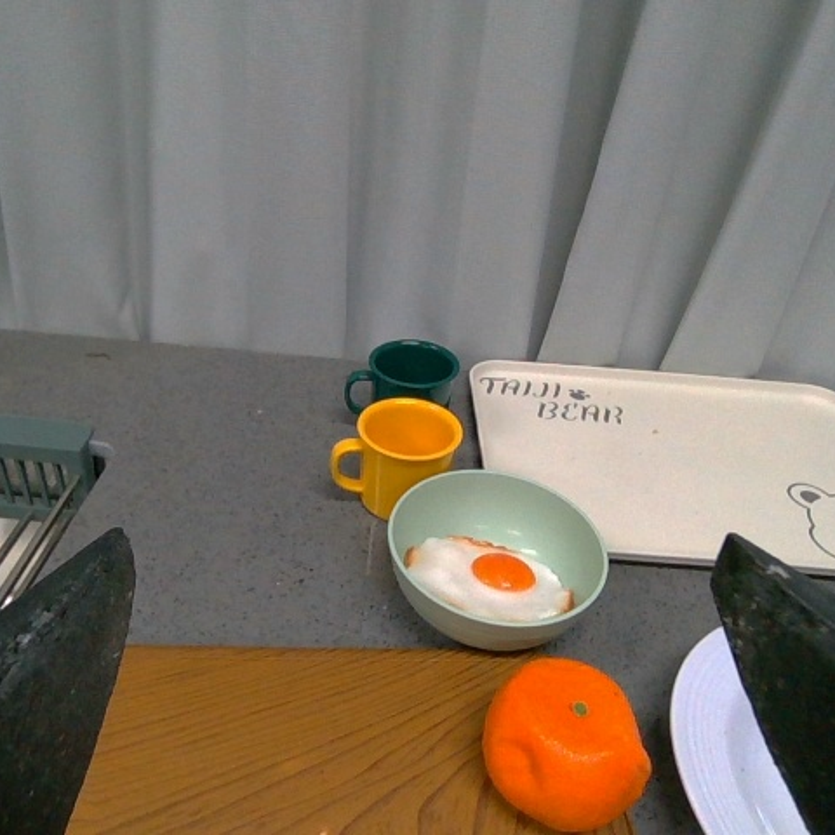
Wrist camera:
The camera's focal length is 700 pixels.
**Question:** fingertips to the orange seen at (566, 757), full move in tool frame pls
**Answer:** Right by 81 mm; down by 204 mm; forward by 107 mm

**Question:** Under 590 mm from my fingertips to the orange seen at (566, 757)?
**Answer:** Yes

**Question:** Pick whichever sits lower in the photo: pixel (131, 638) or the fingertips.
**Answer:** Pixel (131, 638)

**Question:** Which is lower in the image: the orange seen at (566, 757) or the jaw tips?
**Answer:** The orange seen at (566, 757)

